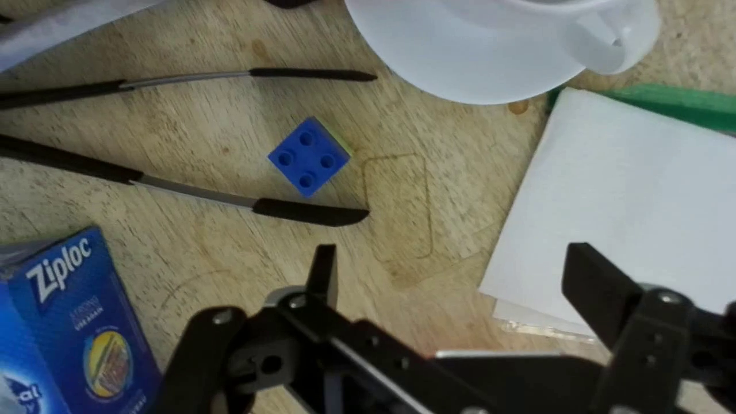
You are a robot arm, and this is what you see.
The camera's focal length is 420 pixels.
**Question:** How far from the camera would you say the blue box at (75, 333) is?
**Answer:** About 9.6 inches.

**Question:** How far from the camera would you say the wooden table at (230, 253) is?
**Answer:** About 11.4 inches.

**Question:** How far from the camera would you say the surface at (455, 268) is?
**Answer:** About 11.3 inches.

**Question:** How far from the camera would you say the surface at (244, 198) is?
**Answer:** About 10.8 inches.

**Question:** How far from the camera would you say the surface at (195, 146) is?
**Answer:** About 10.6 inches.

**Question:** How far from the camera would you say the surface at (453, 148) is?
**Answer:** About 10.4 inches.

